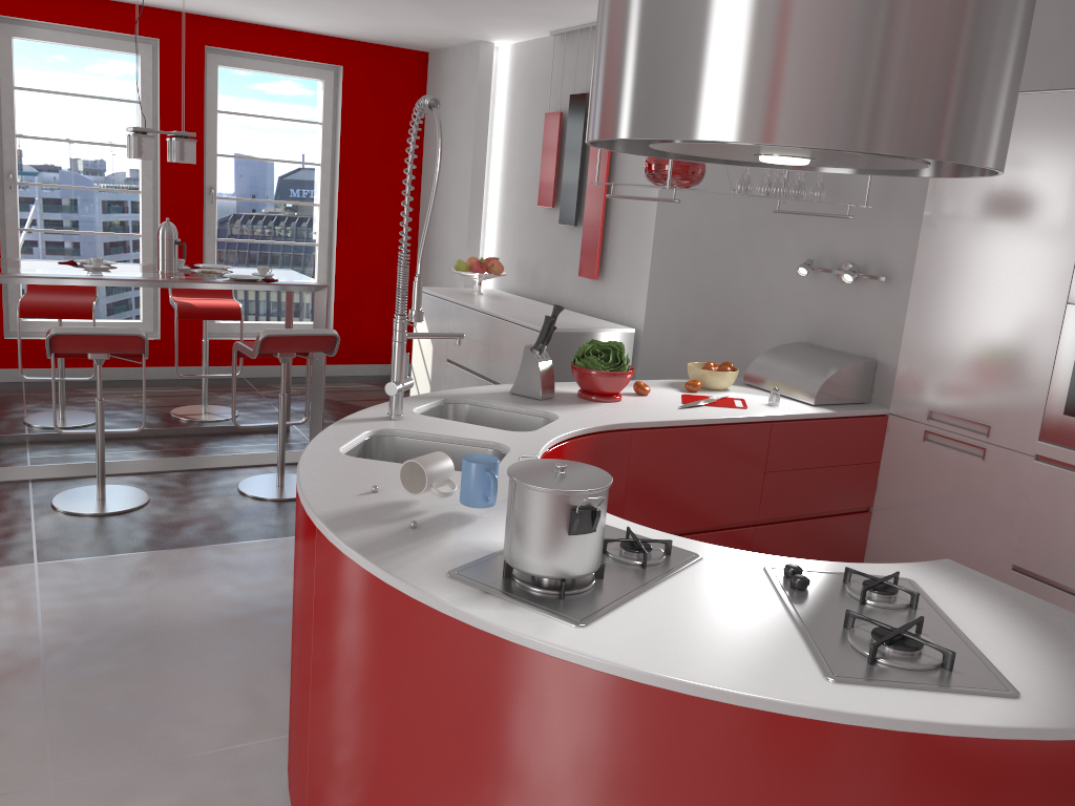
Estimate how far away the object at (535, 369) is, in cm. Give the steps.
Opposite edges: (531, 346), (531, 398)
True size ≈ 18.2 cm
Apparent size = 398 - 346 = 52 px
Focal length ≈ 930 px
Distance = focal length · true size / apparent size = 930 · 18.2 / 52 = 325.5 cm
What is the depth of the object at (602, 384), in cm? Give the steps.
Opposite edges: (571, 369), (633, 373)
True size ≈ 22.1 cm
Apparent size = √((633 - 571)² + (373 - 369)²) = 62 px
Distance = focal length · true size / apparent size = 930 · 22.1 / 62 = 331.5 cm
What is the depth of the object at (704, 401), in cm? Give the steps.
Opposite edges: (681, 398), (729, 398)
True size ≈ 17.6 cm
Apparent size = 729 - 681 = 48 px
Distance = focal length · true size / apparent size = 930 · 17.6 / 48 = 341.0 cm
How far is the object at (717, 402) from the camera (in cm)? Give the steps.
Opposite edges: (682, 401), (746, 402)
True size ≈ 23.5 cm
Apparent size = √((746 - 682)² + (402 - 401)²) = 64 px
Distance = focal length · true size / apparent size = 930 · 23.5 / 64 = 341.5 cm
